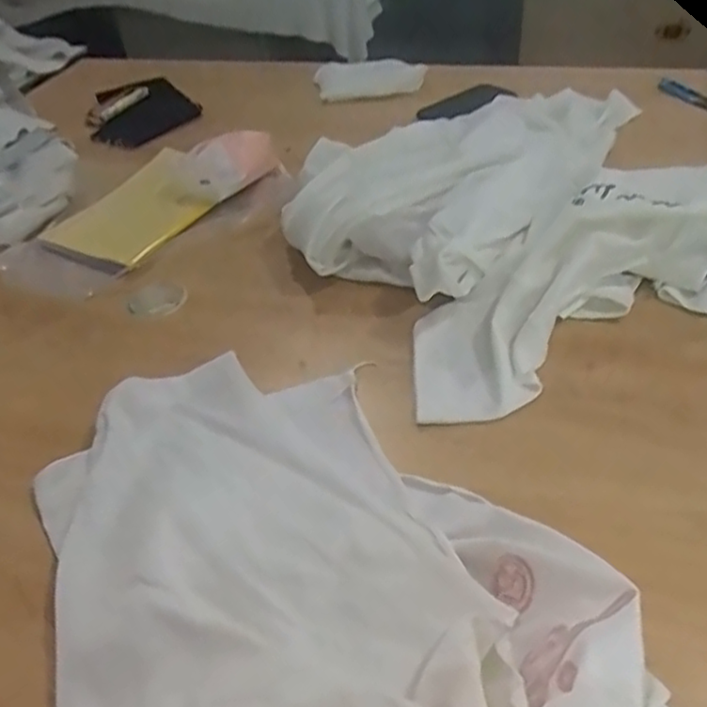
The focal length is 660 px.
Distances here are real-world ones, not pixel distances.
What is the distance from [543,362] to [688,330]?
14.1 cm

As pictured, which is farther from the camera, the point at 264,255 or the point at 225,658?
the point at 264,255

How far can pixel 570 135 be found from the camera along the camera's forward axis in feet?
2.71

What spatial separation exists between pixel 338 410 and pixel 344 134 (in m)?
0.61

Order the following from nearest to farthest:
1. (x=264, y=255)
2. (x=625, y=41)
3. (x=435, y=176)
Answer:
(x=435, y=176) → (x=264, y=255) → (x=625, y=41)

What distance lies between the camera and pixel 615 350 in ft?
1.94

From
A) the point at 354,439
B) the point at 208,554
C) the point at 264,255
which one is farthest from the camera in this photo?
the point at 264,255

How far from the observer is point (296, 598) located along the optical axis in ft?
1.45

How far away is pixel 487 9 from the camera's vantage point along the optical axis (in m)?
1.92

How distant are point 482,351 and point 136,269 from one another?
1.343ft

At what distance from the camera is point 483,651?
0.38 meters

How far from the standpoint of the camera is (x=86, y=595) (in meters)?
0.45

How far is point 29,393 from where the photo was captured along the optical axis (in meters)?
0.66

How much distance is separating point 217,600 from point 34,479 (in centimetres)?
20.4

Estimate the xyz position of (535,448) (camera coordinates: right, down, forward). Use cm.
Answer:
(14.4, 7.6, 52.0)

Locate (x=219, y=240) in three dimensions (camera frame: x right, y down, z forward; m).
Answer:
(-0.162, -0.137, 0.795)

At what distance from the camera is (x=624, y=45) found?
5.744 ft

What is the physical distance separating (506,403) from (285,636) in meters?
0.26

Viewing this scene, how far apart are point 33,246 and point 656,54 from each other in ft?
5.44

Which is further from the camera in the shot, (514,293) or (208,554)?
(514,293)

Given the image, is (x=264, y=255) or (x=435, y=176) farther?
(x=264, y=255)

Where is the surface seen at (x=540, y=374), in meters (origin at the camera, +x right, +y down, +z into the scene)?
(0.163, 0.018, 0.572)

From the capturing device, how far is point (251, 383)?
58.6 centimetres
